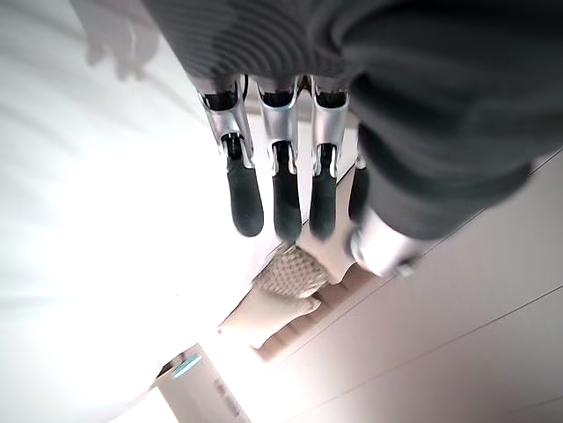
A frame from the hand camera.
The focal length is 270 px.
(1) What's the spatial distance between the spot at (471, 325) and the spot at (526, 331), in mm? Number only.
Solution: 174
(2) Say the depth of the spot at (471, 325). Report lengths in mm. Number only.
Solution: 1105
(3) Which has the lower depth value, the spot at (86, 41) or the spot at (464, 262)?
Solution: spot at (86, 41)
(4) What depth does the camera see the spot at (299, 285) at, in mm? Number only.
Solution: 1137
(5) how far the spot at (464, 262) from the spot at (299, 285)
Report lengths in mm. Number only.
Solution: 637
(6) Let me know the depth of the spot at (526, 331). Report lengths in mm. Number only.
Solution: 1017
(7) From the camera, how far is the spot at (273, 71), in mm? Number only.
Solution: 92
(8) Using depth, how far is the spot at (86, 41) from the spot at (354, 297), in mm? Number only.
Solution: 1182
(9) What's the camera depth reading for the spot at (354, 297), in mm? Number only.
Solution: 1225
